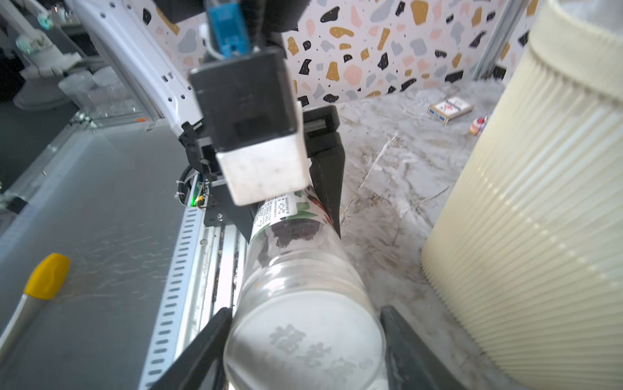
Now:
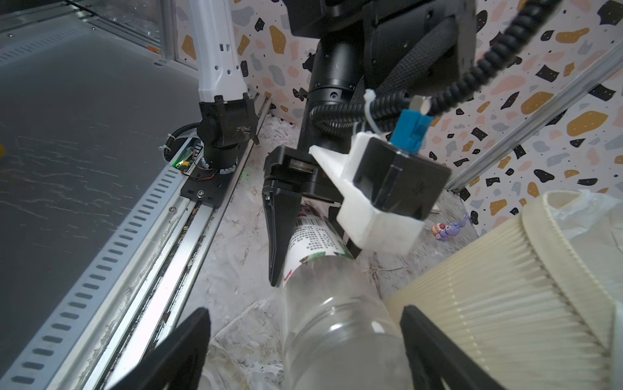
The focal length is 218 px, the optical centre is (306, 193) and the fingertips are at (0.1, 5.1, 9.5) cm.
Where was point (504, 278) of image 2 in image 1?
[536, 128]
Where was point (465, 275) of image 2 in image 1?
[493, 154]
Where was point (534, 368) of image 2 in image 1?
[620, 216]
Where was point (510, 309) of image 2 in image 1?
[559, 161]
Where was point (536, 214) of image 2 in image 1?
[543, 22]
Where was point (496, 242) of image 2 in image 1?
[512, 92]
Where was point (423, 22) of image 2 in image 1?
out of view
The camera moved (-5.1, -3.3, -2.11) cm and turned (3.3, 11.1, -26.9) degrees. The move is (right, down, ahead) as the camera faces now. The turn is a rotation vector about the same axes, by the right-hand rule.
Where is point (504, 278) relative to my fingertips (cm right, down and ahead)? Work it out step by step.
Same point in image 1: (536, 128)
Lens distortion: small, but non-square pixels can throw off triangulation
Depth ≈ 18.2 cm
Right of the camera ≈ 16.5 cm
Down from the camera ≈ 6.6 cm
From the fingertips = (right, down, depth) - fingertips = (16.5, 6.6, 18.2) - (0.1, 5.1, 9.5) = (16.4, 1.5, 8.7) cm
Between the fingers? no
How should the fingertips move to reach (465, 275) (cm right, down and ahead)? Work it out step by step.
Same point in image 1: (493, 154)
Lens distortion: small
Without the rotation = (493, 154) rotated by (-3.3, -11.1, 26.9) degrees = (426, 239)
Shift in x = 426 - 465 = -39 px
Pixels from centre = 426 - 306 = 120 px
Depth = (focal length × move right - pixels from centre × move ahead) / shift = (218 × (-5.1) - 120 × (-2.11)) / (-39) = (-1111.8 - (-253.2)) / (-39) = -858.6 / (-39) = 22.0 cm
Right of the camera ≈ 16.0 cm
Down from the camera ≈ 7.7 cm
From the fingertips = (right, down, depth) - fingertips = (16.0, 7.7, 22.0) - (0.1, 5.1, 9.5) = (15.9, 2.6, 12.5) cm
Between the fingers? no
